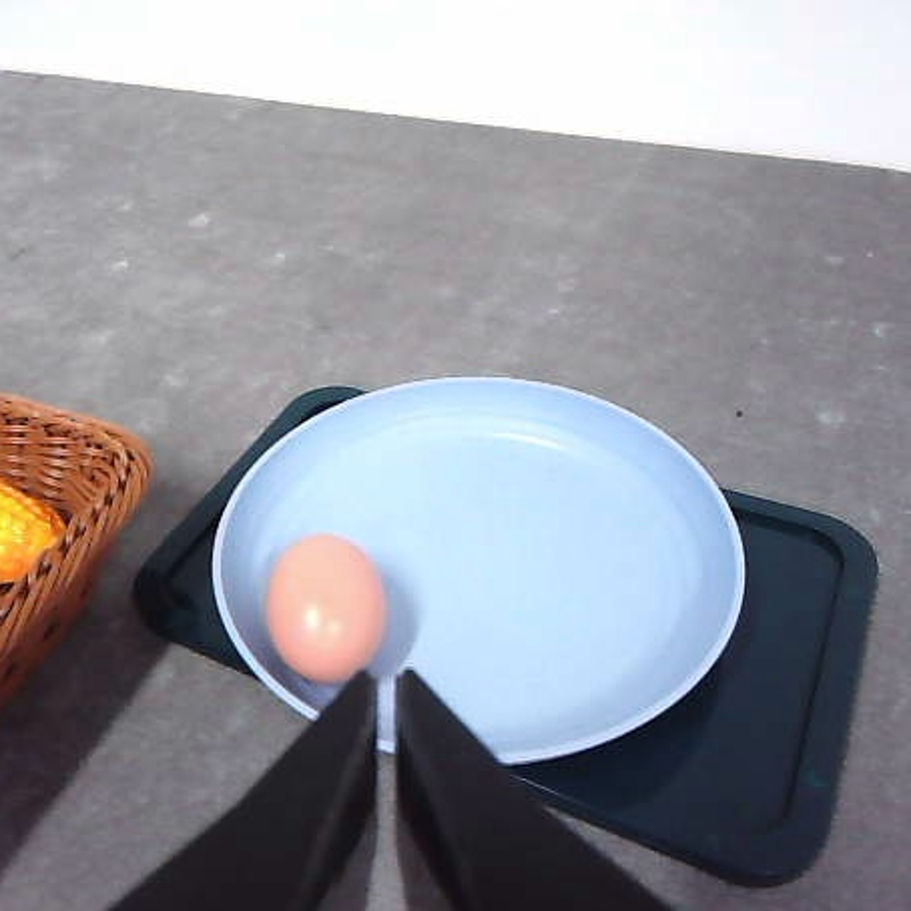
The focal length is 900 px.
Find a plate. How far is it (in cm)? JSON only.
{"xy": [554, 550], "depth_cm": 36.9}
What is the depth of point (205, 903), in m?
0.070
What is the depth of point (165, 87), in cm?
81.6
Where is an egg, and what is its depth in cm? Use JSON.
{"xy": [328, 602], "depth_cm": 31.1}
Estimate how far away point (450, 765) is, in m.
0.094
